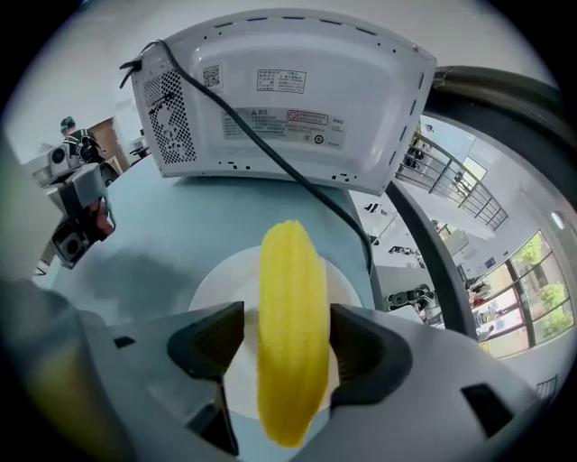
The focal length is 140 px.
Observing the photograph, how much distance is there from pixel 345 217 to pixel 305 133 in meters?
0.103

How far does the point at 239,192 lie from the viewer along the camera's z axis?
21.7 cm

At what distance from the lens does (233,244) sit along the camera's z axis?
0.504ft

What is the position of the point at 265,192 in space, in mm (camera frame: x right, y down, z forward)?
(-38, -70, 221)

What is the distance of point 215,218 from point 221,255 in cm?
6.3

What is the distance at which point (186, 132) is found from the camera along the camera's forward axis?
0.150 meters

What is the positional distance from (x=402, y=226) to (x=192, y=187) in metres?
3.823

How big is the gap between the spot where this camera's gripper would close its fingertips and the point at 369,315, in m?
0.070

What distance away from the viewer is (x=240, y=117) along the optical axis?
0.107 metres

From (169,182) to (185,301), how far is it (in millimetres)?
281

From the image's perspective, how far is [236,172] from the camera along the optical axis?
0.683 ft

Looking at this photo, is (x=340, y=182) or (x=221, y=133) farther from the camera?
(x=340, y=182)

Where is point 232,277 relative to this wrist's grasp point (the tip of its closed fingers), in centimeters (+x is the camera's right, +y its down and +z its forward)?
(-4.6, -1.3, 1.3)

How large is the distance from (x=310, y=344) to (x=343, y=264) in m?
0.107

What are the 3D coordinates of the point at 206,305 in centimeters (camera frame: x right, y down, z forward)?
(-7.3, 6.2, 10.2)

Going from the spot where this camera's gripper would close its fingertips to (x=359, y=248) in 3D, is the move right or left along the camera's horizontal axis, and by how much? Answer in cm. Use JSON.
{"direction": "right", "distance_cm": 10.2}

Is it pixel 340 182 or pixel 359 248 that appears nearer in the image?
pixel 359 248

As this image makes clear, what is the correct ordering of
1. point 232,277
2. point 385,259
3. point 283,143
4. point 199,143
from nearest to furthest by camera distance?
point 232,277 → point 283,143 → point 199,143 → point 385,259

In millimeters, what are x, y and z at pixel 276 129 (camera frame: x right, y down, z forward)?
(-13, -117, 130)

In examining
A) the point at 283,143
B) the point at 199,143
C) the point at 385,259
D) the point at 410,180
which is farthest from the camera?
the point at 385,259

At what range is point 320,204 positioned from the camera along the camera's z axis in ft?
0.709

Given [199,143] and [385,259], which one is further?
[385,259]

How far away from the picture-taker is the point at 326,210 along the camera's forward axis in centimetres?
20.8

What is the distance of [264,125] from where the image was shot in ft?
0.415

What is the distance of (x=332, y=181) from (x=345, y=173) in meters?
0.027

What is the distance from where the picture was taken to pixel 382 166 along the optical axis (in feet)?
0.519

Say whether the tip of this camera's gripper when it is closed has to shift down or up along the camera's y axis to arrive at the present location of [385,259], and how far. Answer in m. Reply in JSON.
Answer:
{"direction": "down", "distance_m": 0.501}
